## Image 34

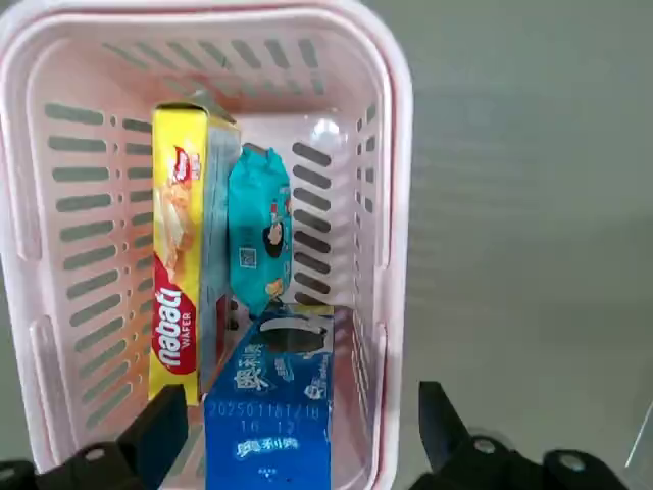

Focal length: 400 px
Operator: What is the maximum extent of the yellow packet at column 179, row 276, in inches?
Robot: 7.9 in or so.
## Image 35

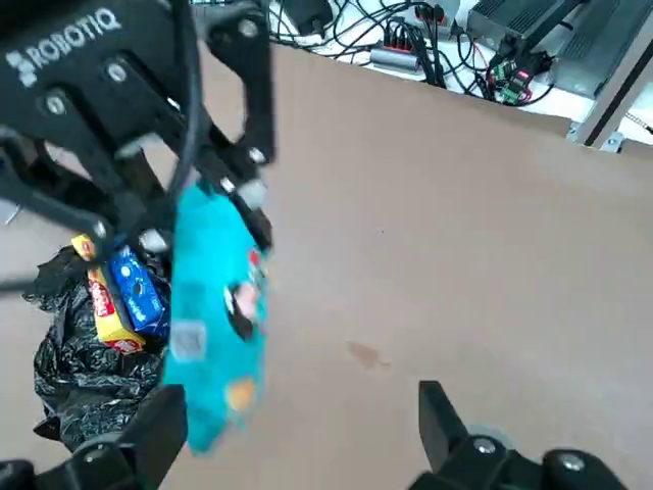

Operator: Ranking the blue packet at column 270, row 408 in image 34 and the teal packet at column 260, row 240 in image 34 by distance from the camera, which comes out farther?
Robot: My answer is the teal packet.
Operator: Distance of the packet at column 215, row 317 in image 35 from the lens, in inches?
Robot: I'd say 6.7 in.
